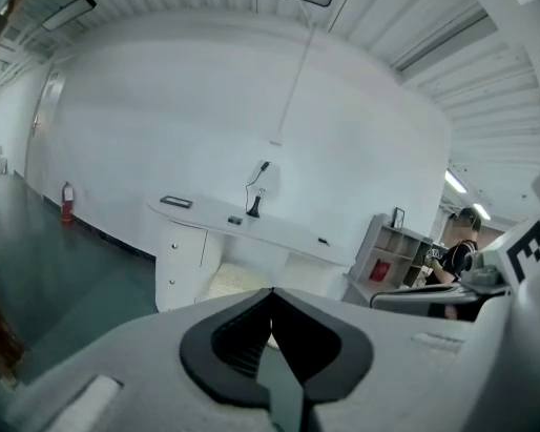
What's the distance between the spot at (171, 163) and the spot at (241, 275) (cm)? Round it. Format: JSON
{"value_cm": 100}
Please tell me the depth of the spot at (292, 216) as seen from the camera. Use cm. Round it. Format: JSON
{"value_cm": 123}
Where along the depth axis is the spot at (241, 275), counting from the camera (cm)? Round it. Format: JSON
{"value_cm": 93}
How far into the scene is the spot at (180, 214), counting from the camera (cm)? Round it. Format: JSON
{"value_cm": 65}
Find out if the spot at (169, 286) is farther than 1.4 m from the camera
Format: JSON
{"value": false}
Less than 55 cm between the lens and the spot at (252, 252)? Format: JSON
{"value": false}
